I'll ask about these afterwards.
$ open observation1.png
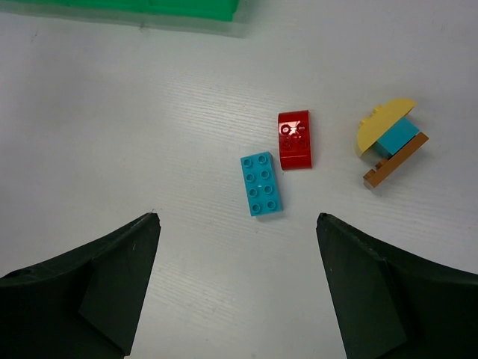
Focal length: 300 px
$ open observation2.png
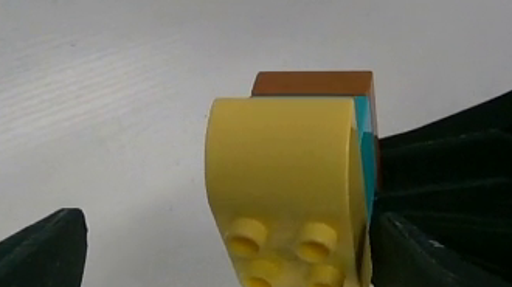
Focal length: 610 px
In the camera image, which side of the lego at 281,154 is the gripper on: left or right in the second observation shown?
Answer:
left
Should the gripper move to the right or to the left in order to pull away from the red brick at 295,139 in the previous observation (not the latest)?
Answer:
left
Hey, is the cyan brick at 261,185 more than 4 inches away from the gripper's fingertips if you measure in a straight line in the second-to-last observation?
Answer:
yes
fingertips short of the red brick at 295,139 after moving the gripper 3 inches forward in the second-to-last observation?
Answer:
yes
